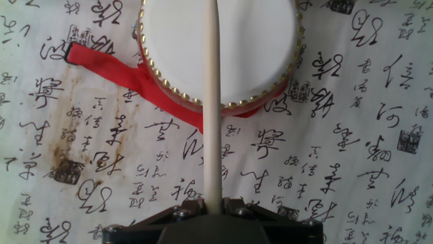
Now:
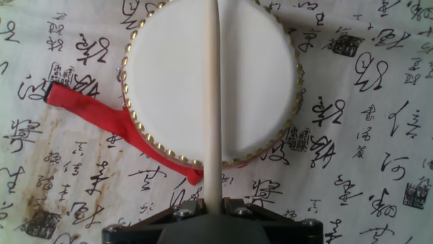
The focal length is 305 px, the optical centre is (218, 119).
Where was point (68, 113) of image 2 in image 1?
[87, 71]
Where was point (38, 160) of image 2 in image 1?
[61, 115]
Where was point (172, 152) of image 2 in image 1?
[186, 95]
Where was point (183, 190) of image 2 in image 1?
[195, 139]
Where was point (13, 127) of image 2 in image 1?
[37, 85]
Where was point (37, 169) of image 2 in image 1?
[61, 123]
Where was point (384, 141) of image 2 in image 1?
[379, 92]
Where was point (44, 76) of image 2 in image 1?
[63, 38]
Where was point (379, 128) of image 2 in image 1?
[374, 80]
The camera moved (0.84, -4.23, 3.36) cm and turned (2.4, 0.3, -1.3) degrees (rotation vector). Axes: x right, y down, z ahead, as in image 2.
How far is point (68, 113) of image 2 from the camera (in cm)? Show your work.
Same point in image 1: (87, 71)
Lens distortion: small
With the camera's turn undone = (87, 71) rotated by (-2.4, -0.3, 1.3) degrees = (87, 81)
Shift in y = 81 - 113 = -32 px
Pixels from centre = 81 - 119 = -38 px
Depth = (focal length * move down - pixels from centre * move ahead) / shift = (305 * (-4.23) - (-38) * 3.36) / (-32) = (-1290.15 - (-127.68)) / (-32) = -1162.47 / (-32) = 36.3 cm
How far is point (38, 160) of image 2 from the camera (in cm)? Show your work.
Same point in image 1: (61, 115)
Lens distortion: small
With the camera's turn undone = (61, 115) rotated by (-2.4, -0.3, 1.3) degrees = (59, 124)
Shift in y = 124 - 160 = -36 px
Pixels from centre = 124 - 119 = 5 px
Depth = (focal length * move down - pixels from centre * move ahead) / shift = (305 * (-4.23) - 5 * 3.36) / (-36) = (-1290.15 - 16.8) / (-36) = -1306.95 / (-36) = 36.3 cm
